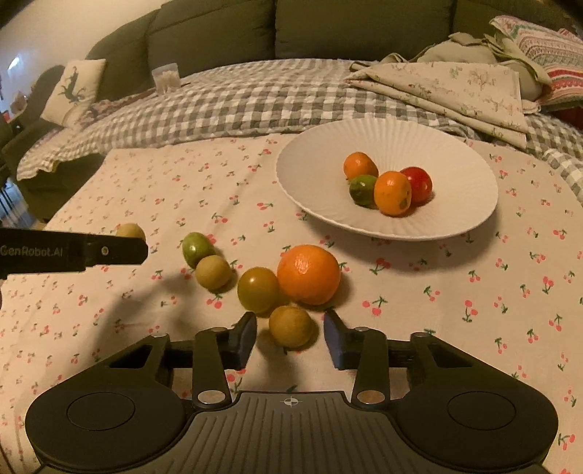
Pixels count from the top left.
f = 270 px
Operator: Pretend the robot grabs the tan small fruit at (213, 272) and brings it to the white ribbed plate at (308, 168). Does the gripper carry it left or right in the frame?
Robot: Right
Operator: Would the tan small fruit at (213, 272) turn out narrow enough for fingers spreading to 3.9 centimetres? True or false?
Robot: True
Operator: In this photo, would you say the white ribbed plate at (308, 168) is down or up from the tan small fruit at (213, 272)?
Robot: Up
